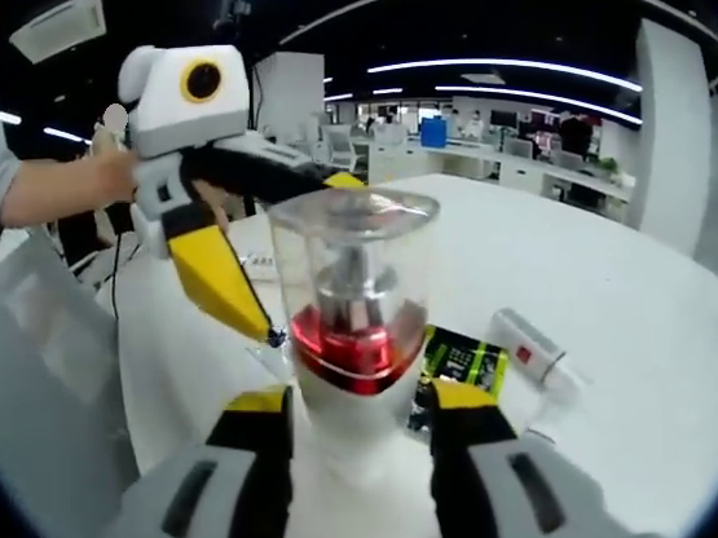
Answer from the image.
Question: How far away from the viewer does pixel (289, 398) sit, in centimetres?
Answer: Somewhere near 9.5cm.

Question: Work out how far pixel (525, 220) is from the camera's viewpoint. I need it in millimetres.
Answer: Pixel (525, 220) sits about 560mm away.

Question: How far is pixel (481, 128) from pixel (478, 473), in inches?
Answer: That's roughly 236.9in.

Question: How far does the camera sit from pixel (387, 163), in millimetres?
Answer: Looks like 2801mm.

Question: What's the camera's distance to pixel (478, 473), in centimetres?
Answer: Roughly 4.8cm.

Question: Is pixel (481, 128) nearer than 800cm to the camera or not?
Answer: yes

